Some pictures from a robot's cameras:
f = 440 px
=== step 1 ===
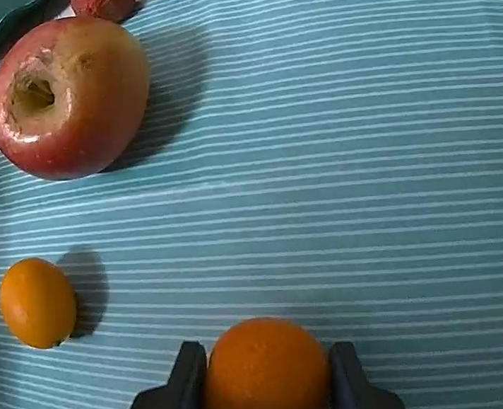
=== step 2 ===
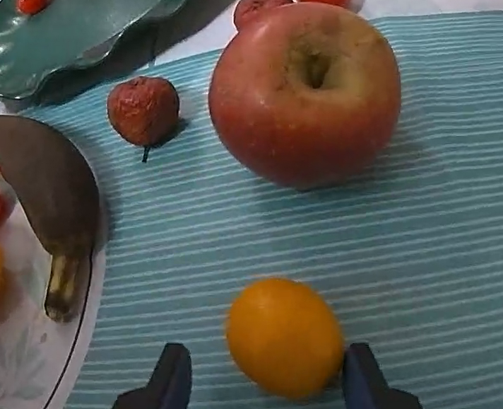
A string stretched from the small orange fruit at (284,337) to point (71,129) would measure 16.9 centimeters.
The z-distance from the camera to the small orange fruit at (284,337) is 10.9 centimeters.
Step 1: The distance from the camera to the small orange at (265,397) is 9.2 centimeters.
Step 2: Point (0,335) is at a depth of 16.3 centimeters.
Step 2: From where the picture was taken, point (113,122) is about 18.1 centimeters away.
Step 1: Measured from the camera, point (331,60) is 15.6 centimeters away.
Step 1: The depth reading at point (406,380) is 11.6 centimeters.
